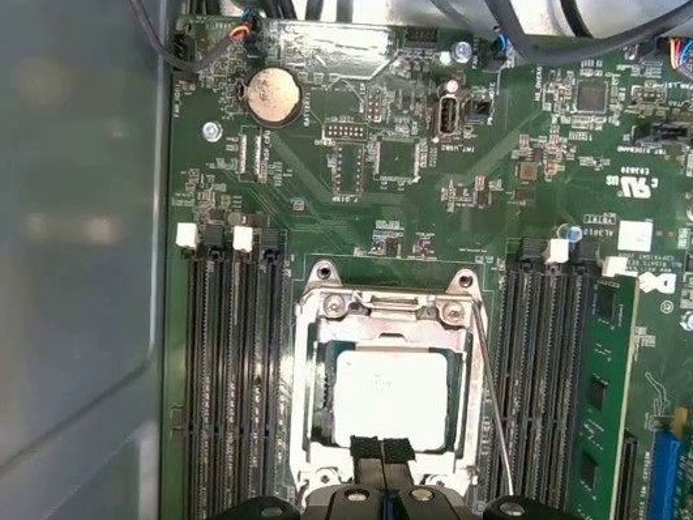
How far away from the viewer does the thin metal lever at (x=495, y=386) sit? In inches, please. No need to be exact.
Approximately 8 in.
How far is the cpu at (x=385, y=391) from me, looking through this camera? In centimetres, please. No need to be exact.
That's 20 cm.
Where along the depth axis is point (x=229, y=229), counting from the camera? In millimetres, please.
The depth is 205 mm.
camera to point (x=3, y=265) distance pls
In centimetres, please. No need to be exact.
About 11 cm.
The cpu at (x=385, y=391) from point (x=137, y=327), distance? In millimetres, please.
They're about 97 mm apart.
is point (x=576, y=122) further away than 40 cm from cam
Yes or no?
No
